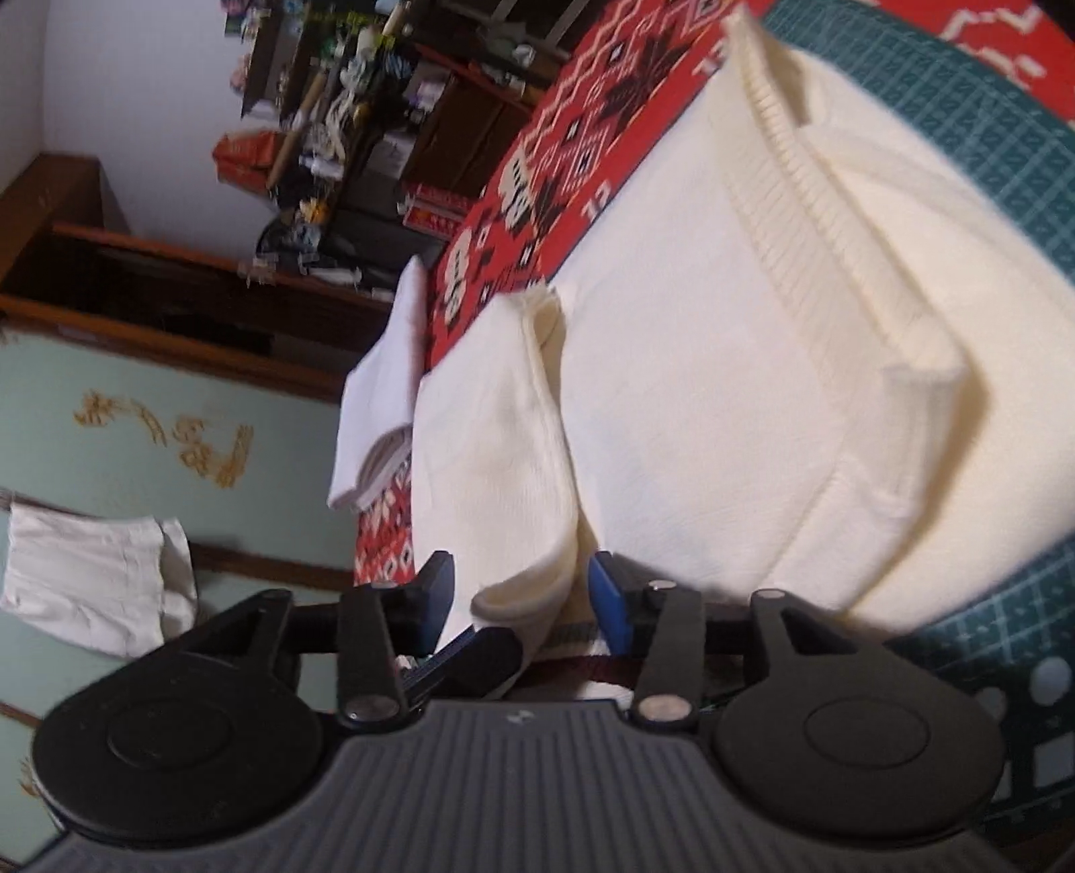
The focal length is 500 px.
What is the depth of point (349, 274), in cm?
199.5
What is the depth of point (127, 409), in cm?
143.9
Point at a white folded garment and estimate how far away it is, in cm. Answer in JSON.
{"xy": [382, 395], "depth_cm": 50.6}
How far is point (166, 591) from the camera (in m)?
1.222
